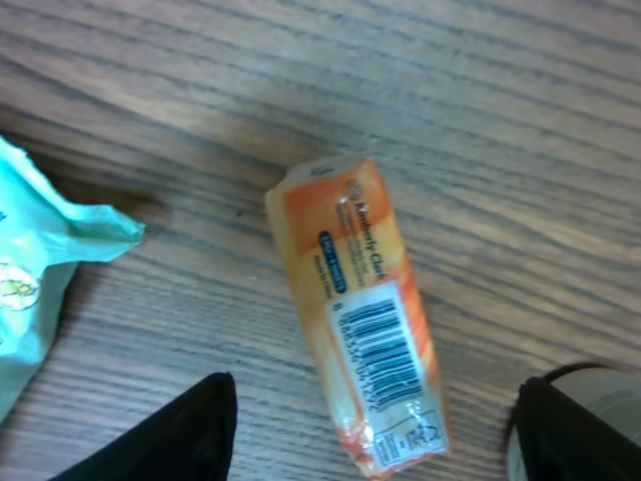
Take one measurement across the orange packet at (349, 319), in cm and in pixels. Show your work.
Real span: about 2.6 cm
Edge pixels: (305, 333), (420, 297)
Span in pixels = sqrt((420 - 305)^2 + (333 - 297)^2) = 121 px
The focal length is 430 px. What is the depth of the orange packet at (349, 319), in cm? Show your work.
Distance from the camera = focal length * real span / span in pixels = 430 * 2.6 / 121 = 9.2 cm
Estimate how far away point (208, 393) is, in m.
0.081
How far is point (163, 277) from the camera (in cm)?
13.7
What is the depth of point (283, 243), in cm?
9.2
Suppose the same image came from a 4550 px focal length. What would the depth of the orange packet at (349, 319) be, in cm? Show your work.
Distance from the camera = focal length * real span / span in pixels = 4550 * 2.6 / 121 = 97.8 cm
